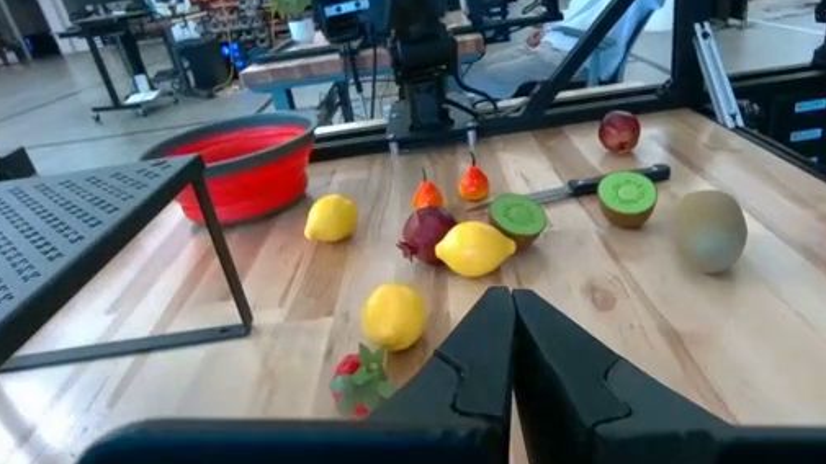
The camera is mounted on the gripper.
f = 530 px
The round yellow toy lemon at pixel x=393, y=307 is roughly 4 centimetres across.
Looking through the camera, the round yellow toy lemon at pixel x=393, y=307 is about 35 centimetres away.
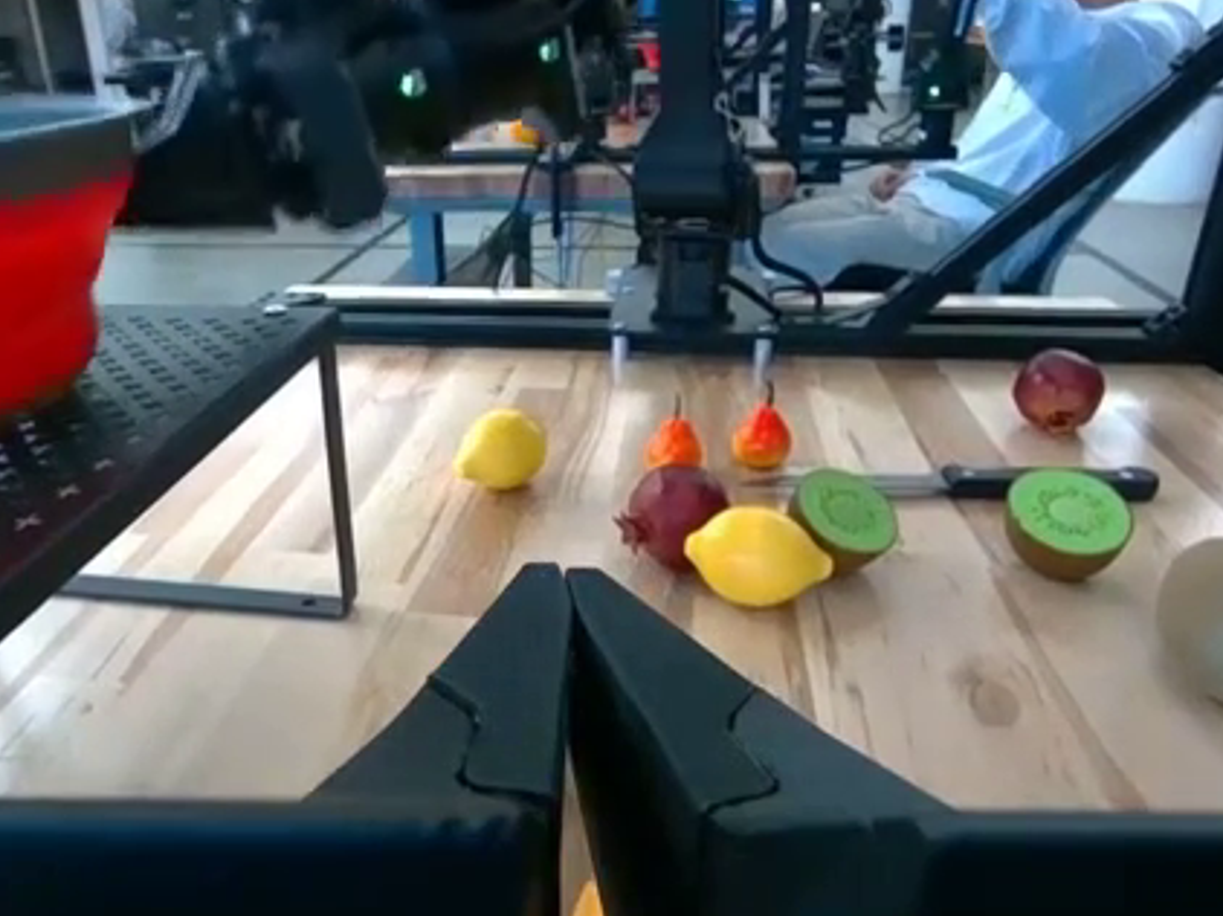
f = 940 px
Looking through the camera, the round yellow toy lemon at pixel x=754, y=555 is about 40 centimetres away.
